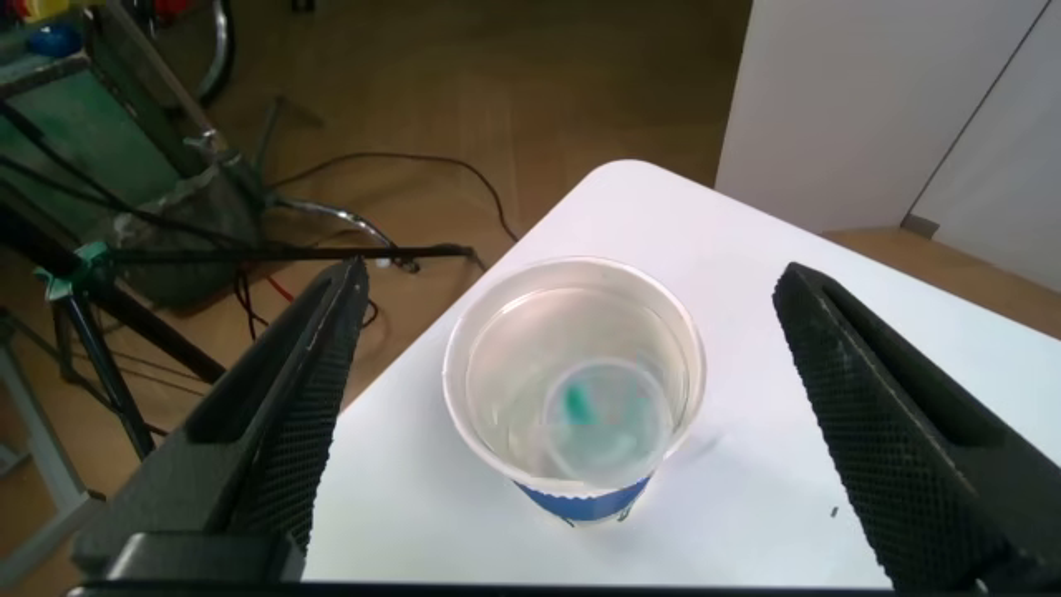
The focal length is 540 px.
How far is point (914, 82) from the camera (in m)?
0.840
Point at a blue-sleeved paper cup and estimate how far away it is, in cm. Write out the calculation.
Pixel: (576, 314)
Edge pixels: (475, 302), (673, 450)
Span in pixels = √((673 - 475)² + (450 - 302)²) = 247 px
Real span ≈ 7.5 cm
Distance = focal length · real span / span in pixels = 540 · 7.5 / 247 = 16.4 cm
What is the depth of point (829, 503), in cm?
21.1
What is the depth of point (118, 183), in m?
1.194
